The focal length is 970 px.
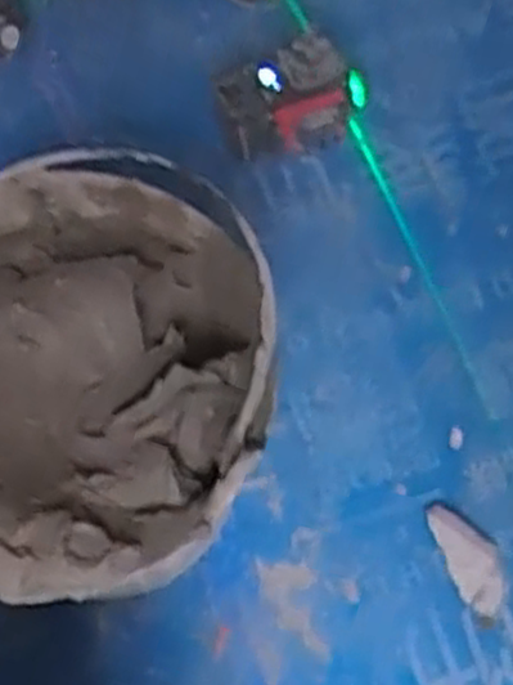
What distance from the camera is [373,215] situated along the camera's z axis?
0.99 m

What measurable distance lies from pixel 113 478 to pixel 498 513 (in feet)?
1.26

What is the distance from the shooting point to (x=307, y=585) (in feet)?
2.75

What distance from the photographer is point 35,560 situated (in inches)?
23.51

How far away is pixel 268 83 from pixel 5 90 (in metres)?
0.28

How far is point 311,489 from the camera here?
2.854 feet

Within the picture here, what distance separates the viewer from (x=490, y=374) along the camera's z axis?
94.3 cm

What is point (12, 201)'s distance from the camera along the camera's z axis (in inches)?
28.86

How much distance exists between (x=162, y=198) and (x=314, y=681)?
41.6 cm

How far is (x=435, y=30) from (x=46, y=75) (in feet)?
1.39

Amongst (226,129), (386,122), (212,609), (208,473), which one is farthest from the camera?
(386,122)

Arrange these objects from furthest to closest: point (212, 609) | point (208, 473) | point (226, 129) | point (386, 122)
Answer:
point (386, 122), point (226, 129), point (212, 609), point (208, 473)

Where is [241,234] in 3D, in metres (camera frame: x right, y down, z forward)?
(-0.011, -0.075, 0.703)

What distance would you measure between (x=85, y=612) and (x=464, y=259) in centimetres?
50.3

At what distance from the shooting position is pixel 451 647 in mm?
815

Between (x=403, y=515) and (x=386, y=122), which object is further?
(x=386, y=122)

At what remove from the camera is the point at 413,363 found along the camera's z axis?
3.062ft

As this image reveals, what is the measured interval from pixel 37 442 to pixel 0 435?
0.03 m

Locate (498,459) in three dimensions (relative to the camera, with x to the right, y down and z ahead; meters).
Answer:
(0.222, 0.107, 0.880)

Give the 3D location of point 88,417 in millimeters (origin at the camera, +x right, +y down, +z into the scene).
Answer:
(-120, 54, 690)

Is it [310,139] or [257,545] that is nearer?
[257,545]

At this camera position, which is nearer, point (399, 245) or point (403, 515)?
point (403, 515)

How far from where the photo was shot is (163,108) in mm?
977
